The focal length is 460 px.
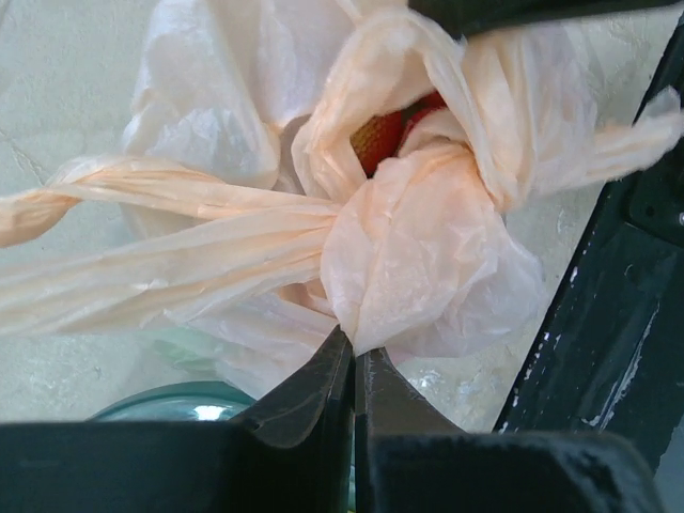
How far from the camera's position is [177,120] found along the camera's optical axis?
0.147 m

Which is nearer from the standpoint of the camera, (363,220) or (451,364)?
(363,220)

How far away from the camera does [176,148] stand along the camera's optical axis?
0.487ft

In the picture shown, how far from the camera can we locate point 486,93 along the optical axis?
0.122m

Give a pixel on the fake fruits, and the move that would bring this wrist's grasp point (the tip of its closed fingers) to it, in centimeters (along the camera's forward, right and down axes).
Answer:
[388,135], offset (-0.8, 0.9, -6.3)

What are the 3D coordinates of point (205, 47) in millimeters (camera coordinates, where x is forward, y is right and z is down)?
(142, -41, -63)

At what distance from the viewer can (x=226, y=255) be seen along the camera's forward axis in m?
0.132

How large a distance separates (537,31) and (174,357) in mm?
249

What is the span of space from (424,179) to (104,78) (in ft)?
0.742

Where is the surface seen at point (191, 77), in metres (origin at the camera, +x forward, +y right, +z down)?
(0.144, -0.045, -0.055)

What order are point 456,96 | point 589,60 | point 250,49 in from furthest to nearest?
point 589,60
point 250,49
point 456,96

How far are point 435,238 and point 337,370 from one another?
44 mm

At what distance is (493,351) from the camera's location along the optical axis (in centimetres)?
28.6

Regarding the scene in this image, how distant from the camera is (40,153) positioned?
0.271 meters

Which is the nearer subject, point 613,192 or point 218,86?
point 218,86

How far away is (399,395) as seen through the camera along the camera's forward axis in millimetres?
87

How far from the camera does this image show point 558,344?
0.930ft

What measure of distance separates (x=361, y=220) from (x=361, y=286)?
0.018 meters
